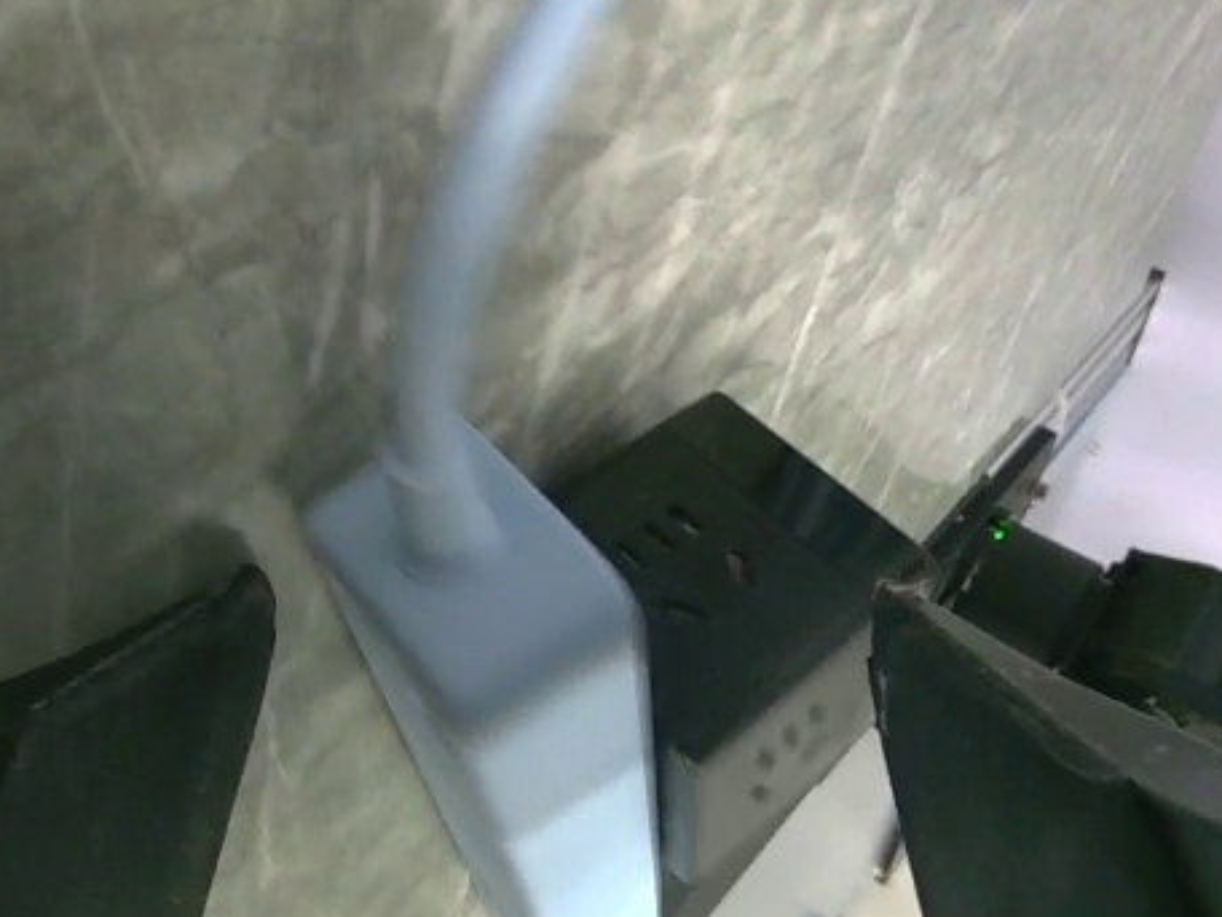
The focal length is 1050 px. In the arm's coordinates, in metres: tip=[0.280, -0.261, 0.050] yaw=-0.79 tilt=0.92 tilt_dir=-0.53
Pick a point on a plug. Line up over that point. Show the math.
Plug: at (502, 655)
Spot straight below the gripper: (378, 492)
Offset right in the picture ≈ -0.021 m (measured parallel to the ground, though from here the point appears right of the landing spot)
Offset up in the picture ≈ 0.014 m (measured parallel to the ground, though from here the point appears below the landing spot)
Picture right, in the arm's axes = (cos(yaw), sin(yaw)) = (cos(-0.79), sin(-0.79)) = (0.704, -0.710)
Picture up, in the arm's axes = (-sin(yaw), cos(yaw)) = (0.710, 0.704)
Move = offset right × picture right + offset up × picture up = -0.021 × (0.704, -0.710) + 0.014 × (0.710, 0.704) = (-0.005, 0.025) m
Goal = tip + move = (0.280, -0.261) + (-0.005, 0.025) = (0.275, -0.236) m
Distance to move = √((-0.005)² + 0.025²) = 0.025 m
Lined up before moving (within 0.02 m)? 0.025 ≥ 0.02, so no
